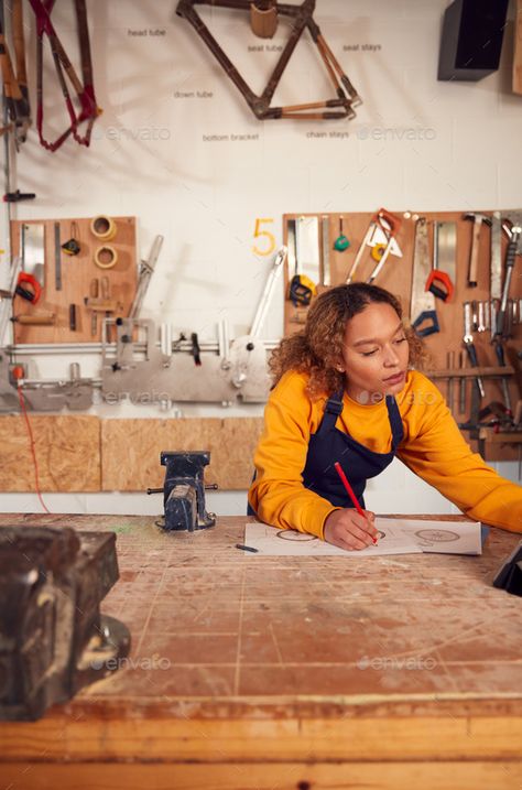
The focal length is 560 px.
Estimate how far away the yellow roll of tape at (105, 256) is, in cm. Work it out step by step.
Opposite edges: (105, 245), (105, 269)
Actual size ≈ 14.3 cm
Size in the image = 269 - 245 = 24 px
Distance = focal length * actual size / size in the image = 560 * 14.3 / 24 = 333.7 cm
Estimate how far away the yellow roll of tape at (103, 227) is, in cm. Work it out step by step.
Opposite edges: (90, 228), (116, 228)
Actual size ≈ 15.0 cm
Size in the image = 116 - 90 = 26 px
Distance = focal length * actual size / size in the image = 560 * 15.0 / 26 = 323.1 cm
